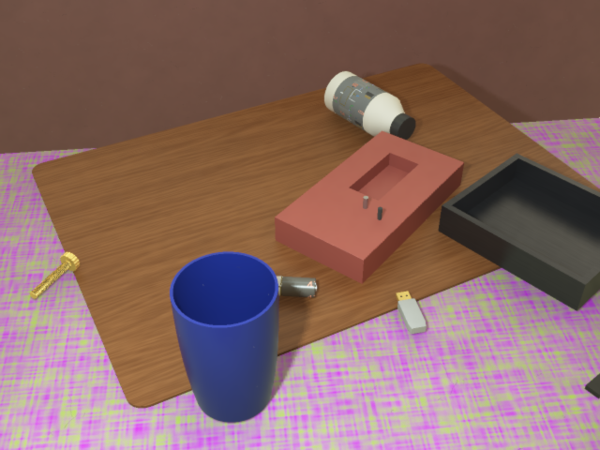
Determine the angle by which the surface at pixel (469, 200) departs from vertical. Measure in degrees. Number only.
1
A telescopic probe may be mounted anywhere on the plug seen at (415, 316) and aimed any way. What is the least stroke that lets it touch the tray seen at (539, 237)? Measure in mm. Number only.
95
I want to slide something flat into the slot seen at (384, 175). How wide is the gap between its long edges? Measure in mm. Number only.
37
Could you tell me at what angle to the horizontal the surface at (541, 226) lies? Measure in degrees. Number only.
0
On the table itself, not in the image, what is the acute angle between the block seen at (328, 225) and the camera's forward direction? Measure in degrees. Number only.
37
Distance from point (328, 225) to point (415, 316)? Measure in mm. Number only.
127
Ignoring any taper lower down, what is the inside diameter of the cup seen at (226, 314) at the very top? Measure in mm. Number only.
74
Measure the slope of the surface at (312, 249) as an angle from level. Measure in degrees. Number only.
90
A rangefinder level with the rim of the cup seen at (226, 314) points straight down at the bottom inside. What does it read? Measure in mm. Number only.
109
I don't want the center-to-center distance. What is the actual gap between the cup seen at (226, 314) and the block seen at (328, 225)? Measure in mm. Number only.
132
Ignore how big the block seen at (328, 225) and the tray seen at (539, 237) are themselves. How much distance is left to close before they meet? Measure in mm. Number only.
19
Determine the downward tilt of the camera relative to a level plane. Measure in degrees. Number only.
40
